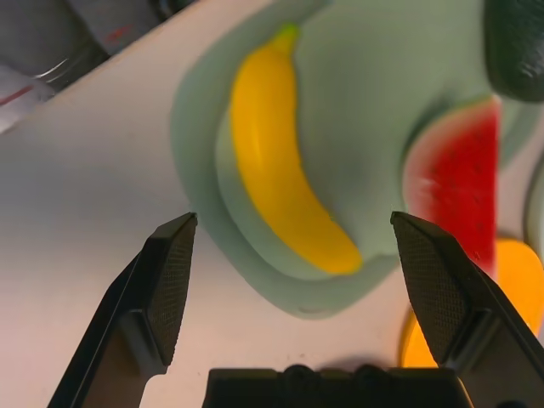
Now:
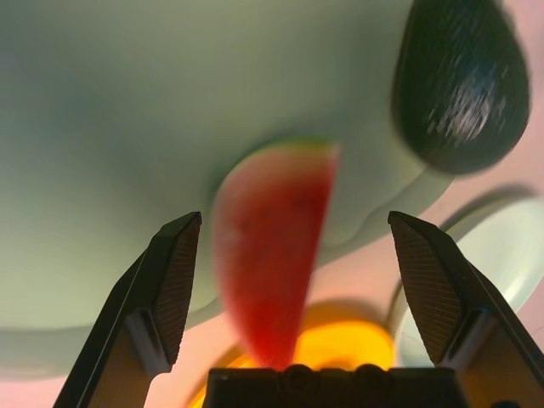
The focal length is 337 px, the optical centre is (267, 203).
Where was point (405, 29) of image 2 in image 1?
[482, 29]
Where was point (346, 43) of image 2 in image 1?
[449, 51]
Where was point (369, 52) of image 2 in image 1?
[463, 51]
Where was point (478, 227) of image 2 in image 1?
out of view
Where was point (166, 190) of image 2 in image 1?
[368, 178]
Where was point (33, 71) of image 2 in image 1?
[299, 124]
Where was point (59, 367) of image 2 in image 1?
[323, 323]
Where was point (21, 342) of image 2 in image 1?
[302, 306]
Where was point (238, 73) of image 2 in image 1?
[395, 91]
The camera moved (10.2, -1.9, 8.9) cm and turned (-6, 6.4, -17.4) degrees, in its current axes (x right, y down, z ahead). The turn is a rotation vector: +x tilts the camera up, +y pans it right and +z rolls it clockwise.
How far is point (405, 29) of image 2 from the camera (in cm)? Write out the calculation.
Same point in image 1: (482, 29)
Lens distortion: small
With the camera's turn undone = (482, 29) rotated by (6, -6.4, 17.4) degrees = (487, 64)
Disparity in x = 487 - 405 = 82 px
Pixels from centre = 487 - 267 = 220 px
Depth = (focal length * move right - pixels from centre * move ahead) / disparity = (337 * 10.2 - 220 * 8.9) / 82 = (3437.4 - 1958) / 82 = 1479.4 / 82 = 18.0 cm
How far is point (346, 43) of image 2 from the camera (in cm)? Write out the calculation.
Same point in image 1: (449, 51)
Lens distortion: small
With the camera's turn undone = (449, 51) rotated by (6, -6.4, 17.4) degrees = (451, 74)
Disparity in x = 451 - 346 = 105 px
Pixels from centre = 451 - 267 = 184 px
Depth = (focal length * move right - pixels from centre * move ahead) / disparity = (337 * 10.2 - 184 * 8.9) / 105 = (3437.4 - 1637.6) / 105 = 1799.8 / 105 = 17.1 cm
